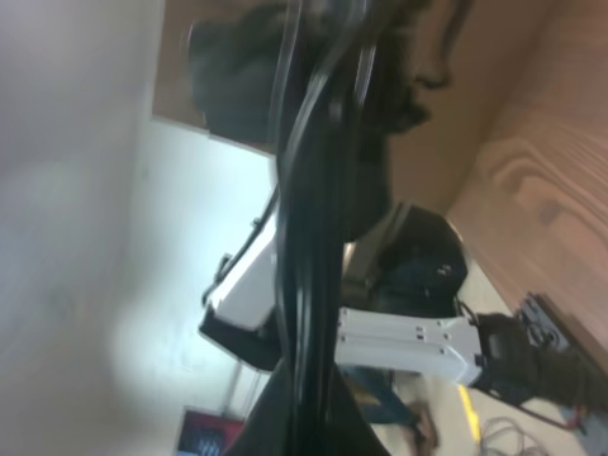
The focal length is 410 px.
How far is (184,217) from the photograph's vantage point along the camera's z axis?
2577 millimetres

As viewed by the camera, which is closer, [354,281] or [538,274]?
[538,274]

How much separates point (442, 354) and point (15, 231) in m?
2.833

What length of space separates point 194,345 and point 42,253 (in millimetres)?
1165

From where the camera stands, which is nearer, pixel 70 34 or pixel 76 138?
pixel 70 34

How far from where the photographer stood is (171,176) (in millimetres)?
2448

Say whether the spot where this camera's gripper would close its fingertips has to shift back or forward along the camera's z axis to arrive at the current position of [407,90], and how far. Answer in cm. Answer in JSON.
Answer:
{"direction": "forward", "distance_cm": 14.1}

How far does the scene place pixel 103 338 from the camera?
116.30 inches

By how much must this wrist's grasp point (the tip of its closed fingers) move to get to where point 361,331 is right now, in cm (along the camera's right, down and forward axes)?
(6.3, 8.0, 36.0)

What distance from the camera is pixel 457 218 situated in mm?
931

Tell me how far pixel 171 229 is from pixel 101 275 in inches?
23.70

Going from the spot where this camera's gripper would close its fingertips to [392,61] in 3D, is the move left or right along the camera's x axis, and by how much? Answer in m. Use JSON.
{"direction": "right", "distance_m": 0.046}

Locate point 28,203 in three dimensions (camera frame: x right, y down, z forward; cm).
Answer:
(-164.4, -14.8, 245.4)

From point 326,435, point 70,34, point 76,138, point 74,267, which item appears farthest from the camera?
point 74,267

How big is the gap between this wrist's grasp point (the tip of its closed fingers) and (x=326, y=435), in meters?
0.033

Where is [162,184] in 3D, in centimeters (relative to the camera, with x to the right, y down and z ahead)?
(-84.5, -26.2, 247.1)

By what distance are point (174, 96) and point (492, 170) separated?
0.701 meters

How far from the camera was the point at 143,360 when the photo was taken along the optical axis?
304.8cm

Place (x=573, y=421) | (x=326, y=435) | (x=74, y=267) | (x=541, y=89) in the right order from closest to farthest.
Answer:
1. (x=326, y=435)
2. (x=573, y=421)
3. (x=541, y=89)
4. (x=74, y=267)

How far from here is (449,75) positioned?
0.837 metres

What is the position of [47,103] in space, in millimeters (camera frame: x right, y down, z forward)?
(-1373, -669, 2199)

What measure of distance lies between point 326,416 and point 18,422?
4.136 m

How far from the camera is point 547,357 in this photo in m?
0.473

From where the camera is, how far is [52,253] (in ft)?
8.629

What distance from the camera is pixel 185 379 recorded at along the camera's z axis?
3121 mm

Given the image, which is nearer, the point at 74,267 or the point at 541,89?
the point at 541,89

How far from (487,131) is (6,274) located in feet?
9.734
